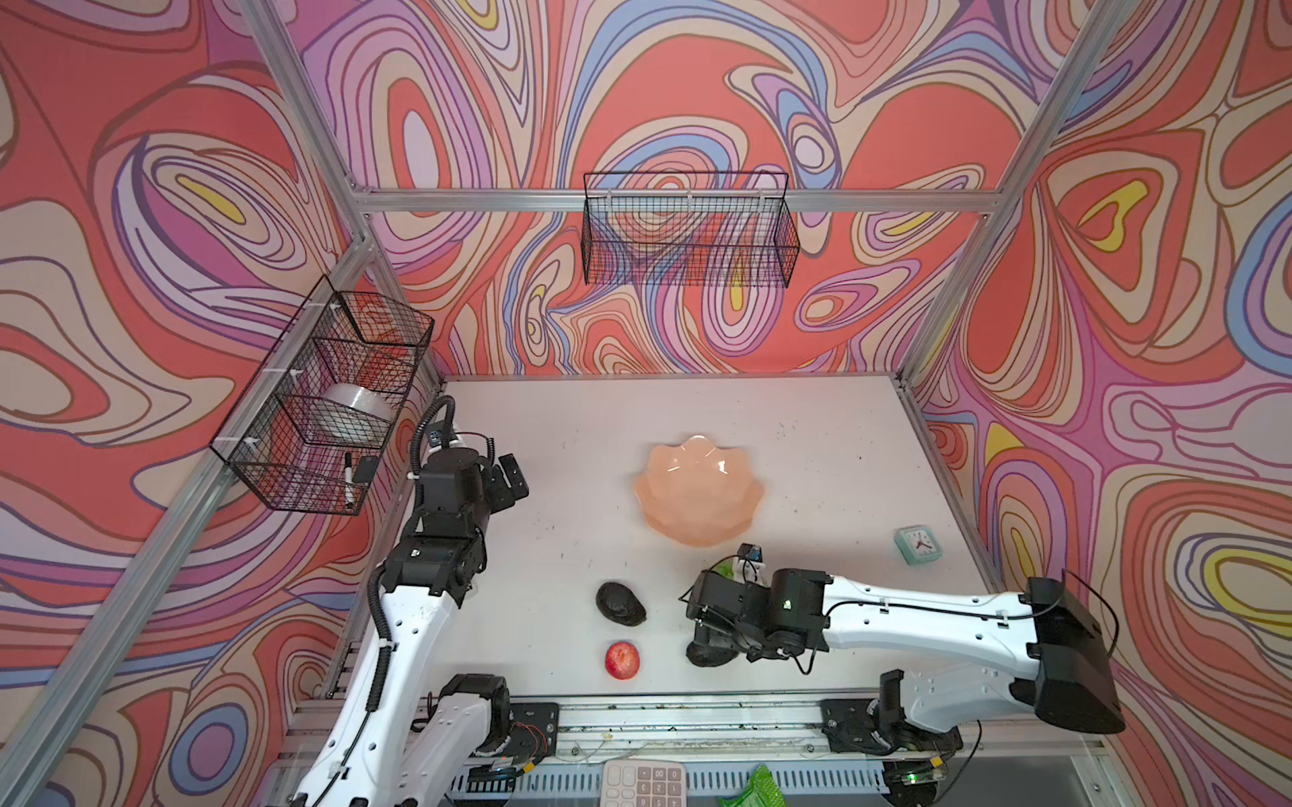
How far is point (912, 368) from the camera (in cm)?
124.7
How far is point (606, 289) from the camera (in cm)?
109.4
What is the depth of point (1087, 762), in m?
0.731
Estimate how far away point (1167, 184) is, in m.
0.644
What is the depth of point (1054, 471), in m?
0.817
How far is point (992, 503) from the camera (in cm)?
97.6
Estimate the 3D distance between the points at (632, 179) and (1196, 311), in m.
0.832
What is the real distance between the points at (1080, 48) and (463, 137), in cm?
98.7
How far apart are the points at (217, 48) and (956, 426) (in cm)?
140.2
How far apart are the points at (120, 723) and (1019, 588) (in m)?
1.300
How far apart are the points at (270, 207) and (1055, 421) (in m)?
1.279
